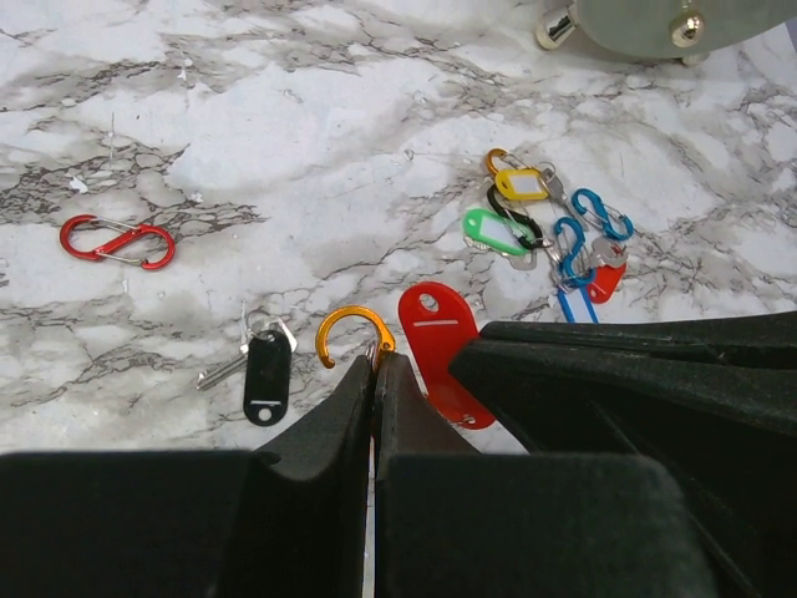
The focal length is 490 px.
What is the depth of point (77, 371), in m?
0.225
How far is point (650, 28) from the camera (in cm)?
35.4
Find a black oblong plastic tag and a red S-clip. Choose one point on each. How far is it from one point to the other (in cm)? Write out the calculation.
Black oblong plastic tag: at (267, 386), depth ≈ 24.8 cm
Red S-clip: at (131, 233), depth ≈ 23.9 cm
Offset in the image plane ≈ 10.1 cm
Depth offset = 24.8 − 23.9 = 0.9 cm
Total distance = √(offset in the image plane² + depth offset²) = √(10.1² + 0.9²) = 10.1 cm
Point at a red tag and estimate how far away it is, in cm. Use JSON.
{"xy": [438, 327], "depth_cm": 13.2}
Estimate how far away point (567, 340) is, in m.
0.119
